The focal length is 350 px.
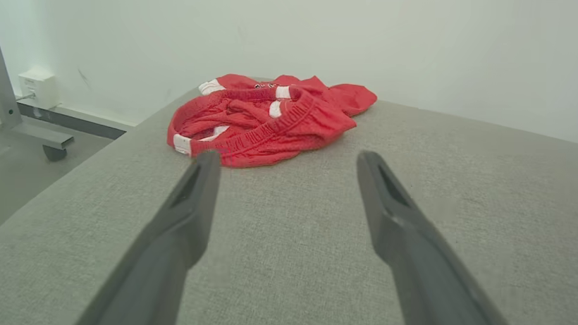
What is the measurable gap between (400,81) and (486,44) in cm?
16.2

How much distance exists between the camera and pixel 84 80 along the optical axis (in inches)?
35.34

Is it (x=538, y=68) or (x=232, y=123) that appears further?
(x=538, y=68)

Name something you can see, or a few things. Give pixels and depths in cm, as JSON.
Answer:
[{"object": "garment", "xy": [265, 120], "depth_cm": 36.6}, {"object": "caster", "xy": [55, 153], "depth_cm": 85.7}]

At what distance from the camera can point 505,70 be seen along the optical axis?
63.9 cm

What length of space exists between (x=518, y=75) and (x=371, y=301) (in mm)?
608

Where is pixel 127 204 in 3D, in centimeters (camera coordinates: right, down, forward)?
(-14.0, 3.6, 29.1)

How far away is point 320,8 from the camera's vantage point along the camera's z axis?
668mm

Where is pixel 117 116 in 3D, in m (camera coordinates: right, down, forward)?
(-0.480, -0.129, 0.928)

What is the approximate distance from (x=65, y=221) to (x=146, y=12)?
0.65 meters

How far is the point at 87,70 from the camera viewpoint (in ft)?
2.89

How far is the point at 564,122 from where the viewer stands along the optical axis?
2.150 feet

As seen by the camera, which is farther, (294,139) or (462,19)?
(462,19)

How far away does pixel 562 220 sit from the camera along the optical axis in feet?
1.01

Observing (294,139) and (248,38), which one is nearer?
(294,139)

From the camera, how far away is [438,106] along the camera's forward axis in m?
0.70

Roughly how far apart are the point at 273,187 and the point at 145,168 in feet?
0.42

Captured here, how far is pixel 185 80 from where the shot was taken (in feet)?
2.68
